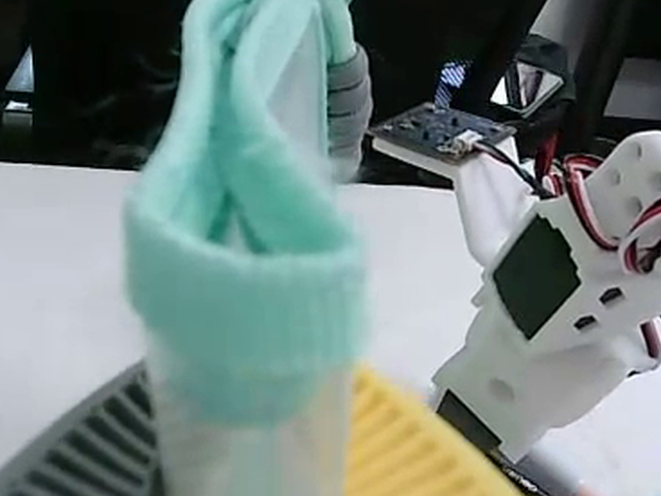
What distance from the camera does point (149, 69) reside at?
691 millimetres

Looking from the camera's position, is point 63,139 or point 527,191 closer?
point 527,191

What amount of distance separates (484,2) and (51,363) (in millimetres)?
513

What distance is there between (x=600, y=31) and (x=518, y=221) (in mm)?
2036

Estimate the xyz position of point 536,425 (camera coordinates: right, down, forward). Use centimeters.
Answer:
(6.9, 5.9, 28.2)

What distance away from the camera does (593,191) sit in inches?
9.43

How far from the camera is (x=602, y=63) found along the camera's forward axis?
2.057m

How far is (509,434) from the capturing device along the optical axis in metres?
0.289

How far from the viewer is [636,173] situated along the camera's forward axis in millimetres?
228

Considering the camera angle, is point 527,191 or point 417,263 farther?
point 417,263

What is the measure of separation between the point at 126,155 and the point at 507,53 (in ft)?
1.204

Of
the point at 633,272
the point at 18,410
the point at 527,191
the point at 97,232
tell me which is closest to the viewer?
the point at 633,272

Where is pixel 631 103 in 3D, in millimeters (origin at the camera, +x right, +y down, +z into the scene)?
(788, -381, 2149)

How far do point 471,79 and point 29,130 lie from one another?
429mm

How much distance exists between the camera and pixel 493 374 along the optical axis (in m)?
0.279

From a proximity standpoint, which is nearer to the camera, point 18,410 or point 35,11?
point 18,410

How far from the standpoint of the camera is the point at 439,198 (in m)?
0.514

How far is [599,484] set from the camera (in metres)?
0.344

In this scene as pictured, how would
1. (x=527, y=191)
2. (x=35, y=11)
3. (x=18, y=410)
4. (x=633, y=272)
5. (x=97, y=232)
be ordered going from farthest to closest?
(x=35, y=11) → (x=97, y=232) → (x=18, y=410) → (x=527, y=191) → (x=633, y=272)

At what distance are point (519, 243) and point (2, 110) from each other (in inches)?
26.02

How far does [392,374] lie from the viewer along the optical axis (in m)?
0.375

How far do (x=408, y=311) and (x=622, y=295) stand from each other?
6.99 inches

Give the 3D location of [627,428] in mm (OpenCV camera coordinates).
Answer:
(131, 79, 375)
